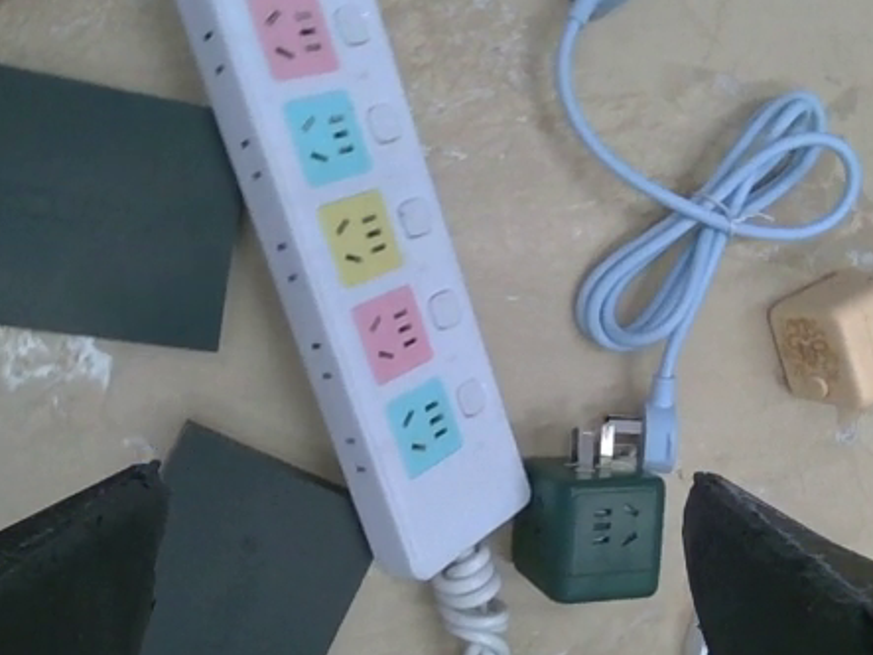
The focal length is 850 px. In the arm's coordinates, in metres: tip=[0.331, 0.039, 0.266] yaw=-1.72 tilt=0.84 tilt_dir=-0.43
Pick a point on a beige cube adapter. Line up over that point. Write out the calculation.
Beige cube adapter: pixel (848, 328)
Spot straight below the gripper: (281, 376)
Error right in the picture ≈ 0.271 m
Error up in the picture ≈ 0.022 m
Picture right, in the arm's axes = (cos(yaw), sin(yaw)) = (cos(-1.72), sin(-1.72)) = (-0.149, -0.989)
Picture up, in the arm's axes = (-sin(yaw), cos(yaw)) = (0.989, -0.149)
Move = error right * picture right + error up * picture up = 0.271 * (-0.149, -0.989) + 0.022 * (0.989, -0.149) = (-0.019, -0.271) m
Target = tip + move = (0.331, 0.039) + (-0.019, -0.271) = (0.312, -0.232) m
Distance to move = sqrt((-0.019)^2 + (-0.271)^2) = 0.272 m
Lined up to begin with (within 0.02 m)? 0.272 >= 0.02, so no
